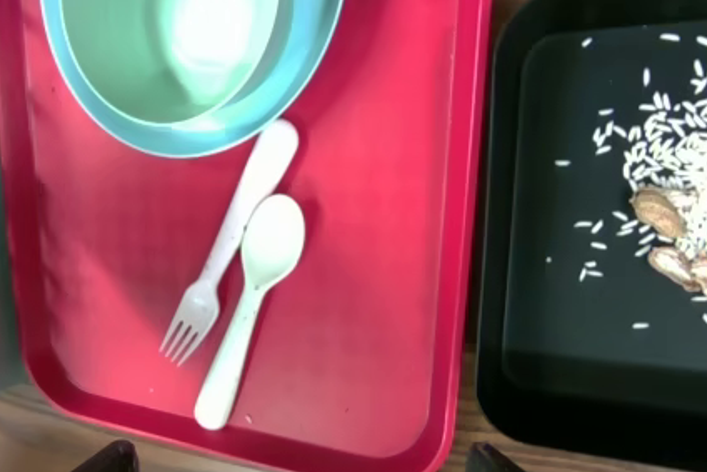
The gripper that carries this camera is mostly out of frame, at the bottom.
Question: Hey, is the black tray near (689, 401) within 480 millimetres of your fingertips right now?
A) No
B) Yes
Answer: B

Question: Left or right of the gripper: the white spoon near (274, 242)?
A) left
B) right
Answer: A

Question: Suppose you drive the end effector forward by 300 millimetres. Would you still come up short of the white spoon?
A) Yes
B) No
Answer: B

